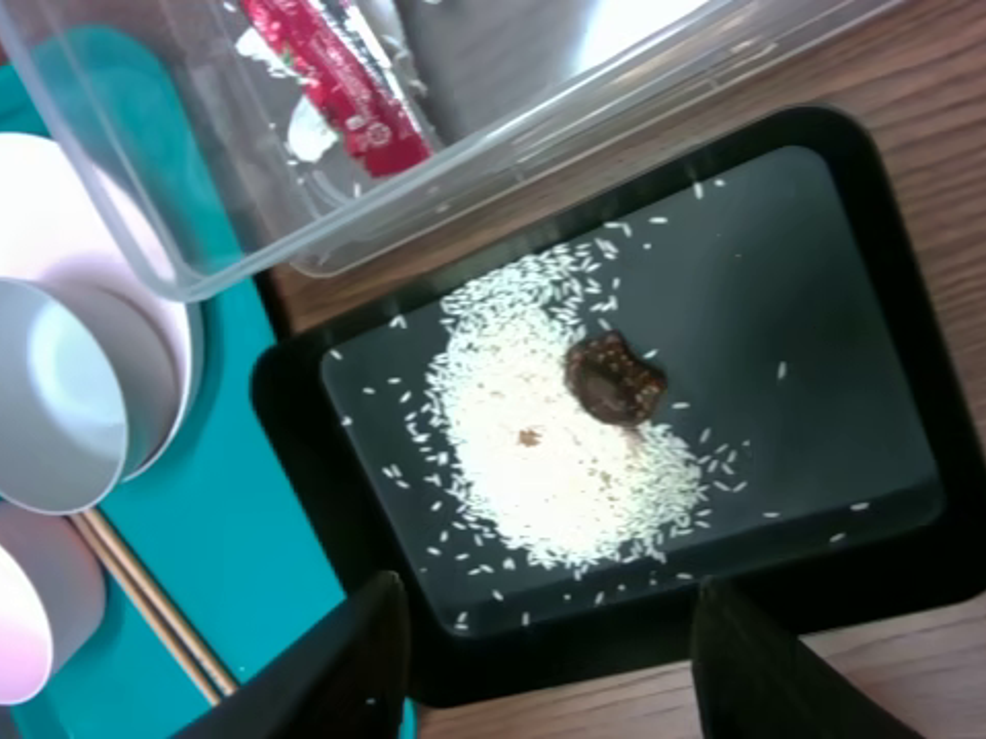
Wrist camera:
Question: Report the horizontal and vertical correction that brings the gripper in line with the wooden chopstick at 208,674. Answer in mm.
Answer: left: 207 millimeters, then down: 266 millimeters

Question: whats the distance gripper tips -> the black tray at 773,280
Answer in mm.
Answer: around 206 millimeters

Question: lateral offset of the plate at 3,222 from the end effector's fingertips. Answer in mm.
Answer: left: 295 millimeters

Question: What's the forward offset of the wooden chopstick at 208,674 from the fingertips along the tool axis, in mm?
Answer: around 215 millimeters

